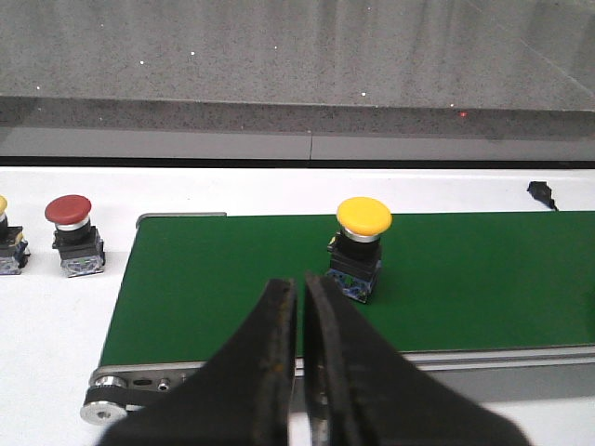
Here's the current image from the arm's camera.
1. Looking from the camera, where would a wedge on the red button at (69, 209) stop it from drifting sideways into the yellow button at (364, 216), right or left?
Right
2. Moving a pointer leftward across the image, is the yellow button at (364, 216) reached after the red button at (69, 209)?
No
